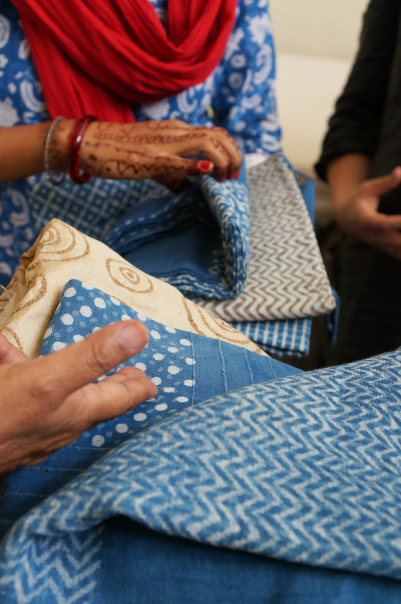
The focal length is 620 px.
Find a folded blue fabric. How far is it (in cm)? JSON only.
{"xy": [190, 236], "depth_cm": 61.5}
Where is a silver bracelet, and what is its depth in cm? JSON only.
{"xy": [47, 163], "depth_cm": 60.8}
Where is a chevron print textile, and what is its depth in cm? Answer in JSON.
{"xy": [278, 253], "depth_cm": 61.5}
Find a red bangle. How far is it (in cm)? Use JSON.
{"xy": [76, 150], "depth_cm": 59.9}
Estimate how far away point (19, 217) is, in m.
0.69
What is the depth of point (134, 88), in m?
0.65
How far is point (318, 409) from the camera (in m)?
0.40
